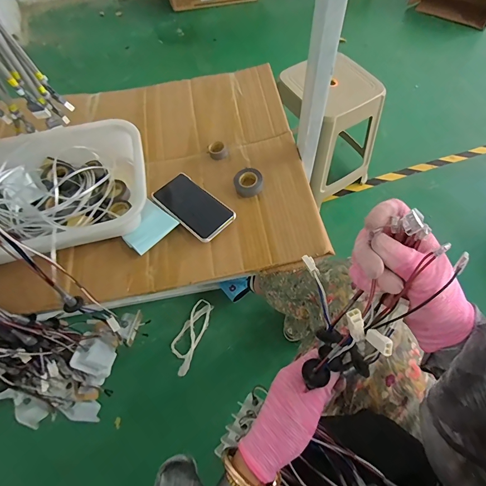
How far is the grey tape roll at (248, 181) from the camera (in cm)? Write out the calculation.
Edge pixels: (247, 167), (247, 198)
Physical size: about 6.0 cm
Size in the image = 198 - 167 = 31 px
Focal length: about 320 px
Depth = focal length * physical size / size in the image = 320 * 6.0 / 31 = 61.9 cm
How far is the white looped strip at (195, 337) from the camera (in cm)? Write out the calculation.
Edge pixels: (209, 303), (177, 375)
Physical size: about 26.6 cm
Size in the image = sqrt((209 - 177)^2 + (375 - 303)^2) = 79 px
Depth = focal length * physical size / size in the image = 320 * 26.6 / 79 = 107.7 cm
